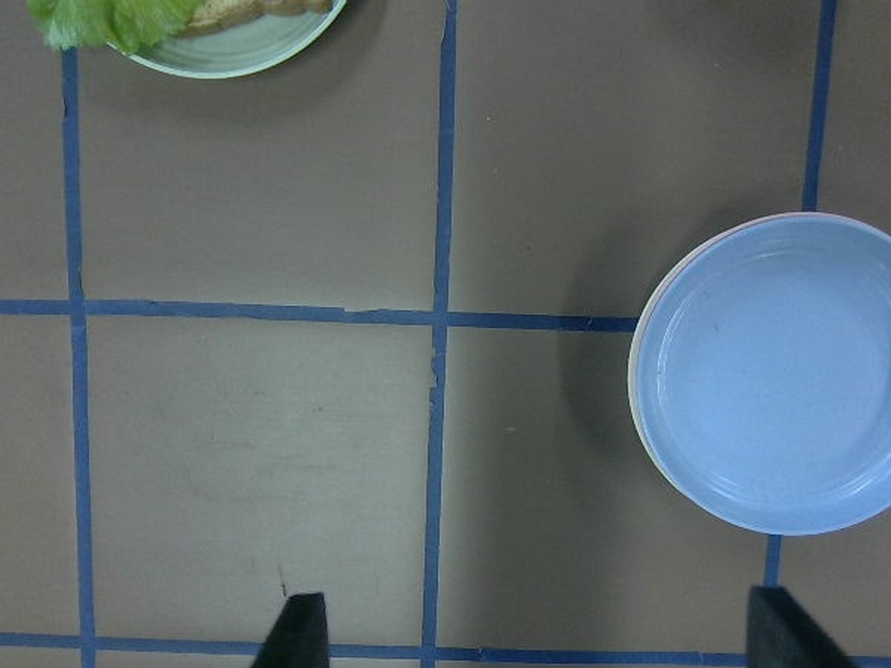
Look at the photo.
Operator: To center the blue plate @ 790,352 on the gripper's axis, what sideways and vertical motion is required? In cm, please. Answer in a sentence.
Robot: Shift it 19 cm right and 3 cm up.
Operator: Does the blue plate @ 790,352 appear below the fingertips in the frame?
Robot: No.
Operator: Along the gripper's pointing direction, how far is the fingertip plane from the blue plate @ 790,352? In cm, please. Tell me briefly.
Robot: 31 cm in the pointing direction.
